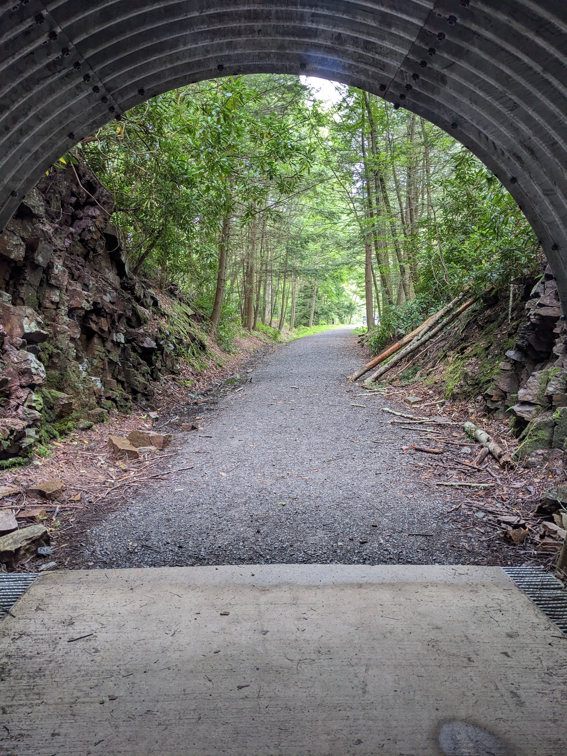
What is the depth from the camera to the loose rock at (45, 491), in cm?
435.5
